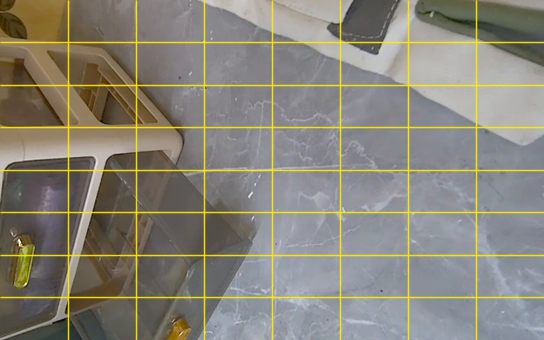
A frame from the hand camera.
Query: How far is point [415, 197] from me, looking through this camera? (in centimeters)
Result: 26.0
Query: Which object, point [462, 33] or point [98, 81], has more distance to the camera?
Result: point [98, 81]
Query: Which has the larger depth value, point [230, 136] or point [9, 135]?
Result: point [230, 136]
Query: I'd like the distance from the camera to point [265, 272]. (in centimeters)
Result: 33.2
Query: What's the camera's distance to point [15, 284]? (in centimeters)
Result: 32.4
